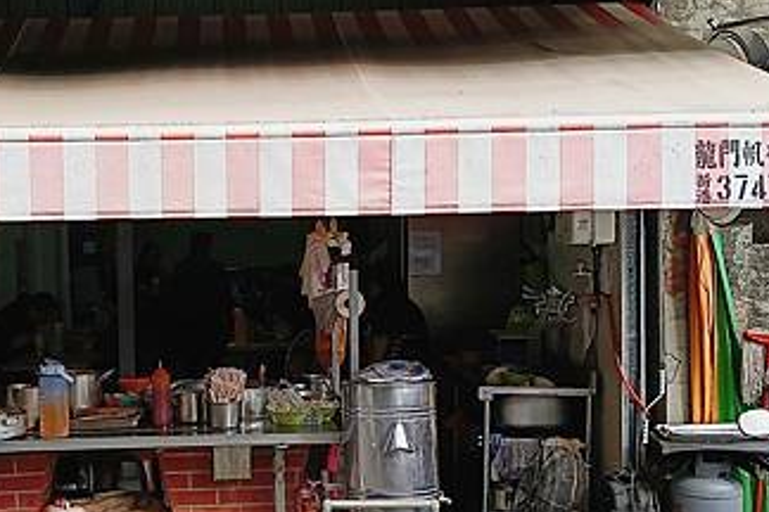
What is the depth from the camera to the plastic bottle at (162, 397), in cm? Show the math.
Edge pixels: (160, 364), (162, 431)
Physical size across the view ≈ 34.3 cm
Size in pixels = √((162 − 160)² + (431 − 364)²) = 67 px
Focal length ≈ 1380 px
Depth = focal length × physical size / size in pixels = 1380 × 34.3 / 67 = 706.5 cm
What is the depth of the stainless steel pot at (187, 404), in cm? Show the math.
Edge pixels: (188, 380), (190, 429)
Physical size across the view ≈ 24.8 cm
Size in pixels = √((190 − 188)² + (429 − 380)²) = 49 px
Depth = focal length × physical size / size in pixels = 1380 × 24.8 / 49 = 698.4 cm
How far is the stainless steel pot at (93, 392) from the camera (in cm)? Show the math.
Edge pixels: (75, 370), (75, 414)
Physical size across the view ≈ 23.8 cm
Size in pixels = 414 − 370 = 44 px
Depth = focal length × physical size / size in pixels = 1380 × 23.8 / 44 = 746.5 cm
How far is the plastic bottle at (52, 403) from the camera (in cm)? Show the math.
Edge pixels: (54, 360), (54, 438)
Physical size across the view ≈ 39.4 cm
Size in pixels = 438 − 360 = 78 px
Depth = focal length × physical size / size in pixels = 1380 × 39.4 / 78 = 697.1 cm
